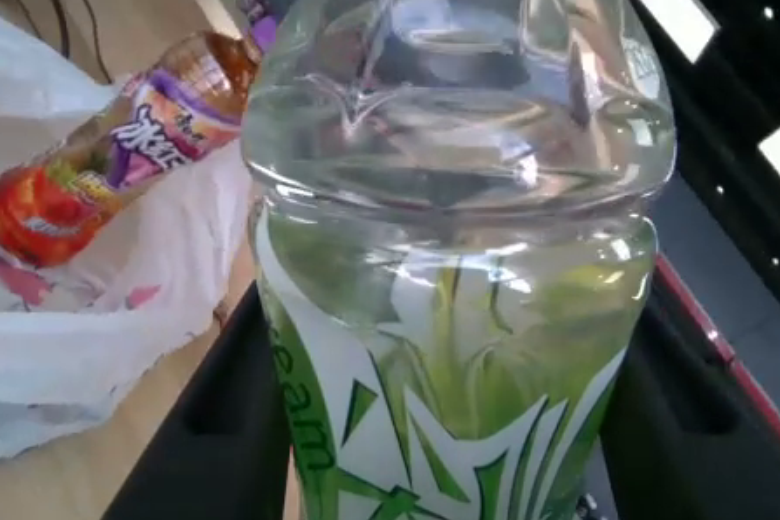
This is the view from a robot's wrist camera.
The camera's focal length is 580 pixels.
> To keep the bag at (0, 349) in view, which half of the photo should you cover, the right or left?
Right.
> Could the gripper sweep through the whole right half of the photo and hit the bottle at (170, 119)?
No.
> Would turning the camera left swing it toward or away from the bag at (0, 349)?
Toward.
